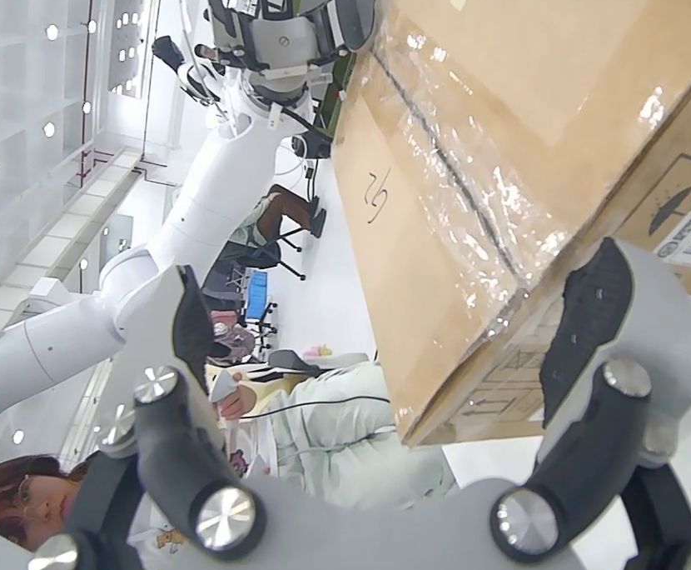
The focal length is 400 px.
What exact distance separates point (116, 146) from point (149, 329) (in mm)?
7295

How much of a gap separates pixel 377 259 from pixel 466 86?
0.12 m

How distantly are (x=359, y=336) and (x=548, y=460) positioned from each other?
91.23 inches

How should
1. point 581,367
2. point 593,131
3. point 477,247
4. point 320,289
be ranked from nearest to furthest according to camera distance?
point 581,367 → point 593,131 → point 477,247 → point 320,289

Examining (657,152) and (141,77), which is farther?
(141,77)

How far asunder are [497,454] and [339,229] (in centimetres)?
276.2

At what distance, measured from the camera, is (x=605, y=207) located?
0.330ft

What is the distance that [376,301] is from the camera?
0.821ft

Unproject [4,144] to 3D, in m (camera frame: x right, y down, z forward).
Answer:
(-4.132, -1.680, 4.864)

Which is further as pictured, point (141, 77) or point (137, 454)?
point (141, 77)

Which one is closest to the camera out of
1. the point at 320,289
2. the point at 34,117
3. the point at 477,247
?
the point at 477,247

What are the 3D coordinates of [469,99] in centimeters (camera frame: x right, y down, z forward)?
(5.4, -8.3, 16.7)

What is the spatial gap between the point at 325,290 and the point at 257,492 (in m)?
3.02

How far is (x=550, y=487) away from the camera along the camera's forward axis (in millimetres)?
62

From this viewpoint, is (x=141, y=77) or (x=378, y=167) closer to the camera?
(x=378, y=167)

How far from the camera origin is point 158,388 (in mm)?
84

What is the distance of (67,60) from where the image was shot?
5.50 m

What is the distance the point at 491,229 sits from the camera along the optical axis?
0.475 ft

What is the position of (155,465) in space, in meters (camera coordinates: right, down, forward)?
(-0.032, 0.030, 0.071)

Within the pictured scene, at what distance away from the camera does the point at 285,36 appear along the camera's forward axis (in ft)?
1.09

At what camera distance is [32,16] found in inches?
185.09

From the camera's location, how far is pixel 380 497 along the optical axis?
862mm

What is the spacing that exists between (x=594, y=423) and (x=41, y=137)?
7.05 metres
